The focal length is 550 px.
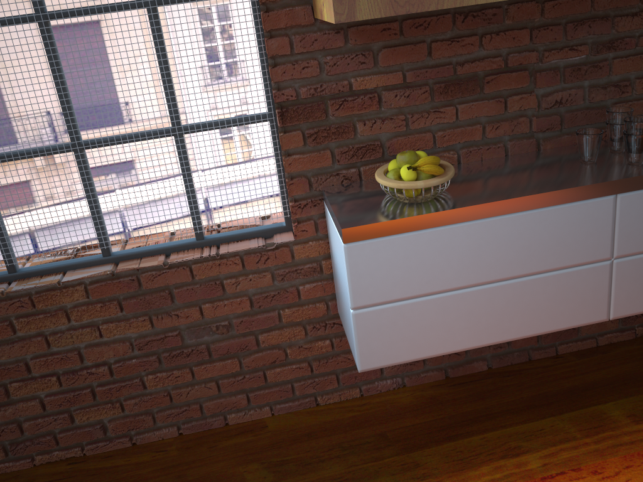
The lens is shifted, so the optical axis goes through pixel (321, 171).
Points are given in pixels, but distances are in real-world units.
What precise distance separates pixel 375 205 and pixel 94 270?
0.96 metres

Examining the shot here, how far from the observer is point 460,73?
177cm

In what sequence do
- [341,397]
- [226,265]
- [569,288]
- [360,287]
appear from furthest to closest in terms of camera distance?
[341,397] > [226,265] > [569,288] > [360,287]

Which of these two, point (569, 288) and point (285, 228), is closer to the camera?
point (569, 288)

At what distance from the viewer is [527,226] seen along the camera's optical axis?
158 cm

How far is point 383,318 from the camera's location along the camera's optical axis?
63.1 inches

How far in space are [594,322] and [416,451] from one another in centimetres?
71

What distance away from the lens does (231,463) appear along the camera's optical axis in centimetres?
188

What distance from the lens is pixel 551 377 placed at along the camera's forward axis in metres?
2.07

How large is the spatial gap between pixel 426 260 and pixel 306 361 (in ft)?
2.39

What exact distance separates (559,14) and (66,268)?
1809 millimetres

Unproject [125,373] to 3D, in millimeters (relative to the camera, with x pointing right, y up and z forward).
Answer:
(-678, -699, 1909)

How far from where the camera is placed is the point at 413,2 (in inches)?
52.6

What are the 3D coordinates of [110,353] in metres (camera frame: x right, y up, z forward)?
(-0.72, -0.62, 1.88)

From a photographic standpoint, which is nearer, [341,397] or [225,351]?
[225,351]

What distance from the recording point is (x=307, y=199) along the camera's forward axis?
1.83 meters

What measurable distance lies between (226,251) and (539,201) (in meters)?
0.99

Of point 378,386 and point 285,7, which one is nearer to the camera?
point 285,7

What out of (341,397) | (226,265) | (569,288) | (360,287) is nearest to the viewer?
(360,287)

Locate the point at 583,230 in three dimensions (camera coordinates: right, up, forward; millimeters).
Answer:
(766, -173, 1618)

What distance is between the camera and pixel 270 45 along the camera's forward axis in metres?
1.65

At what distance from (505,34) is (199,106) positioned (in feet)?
12.9

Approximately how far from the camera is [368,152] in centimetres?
180
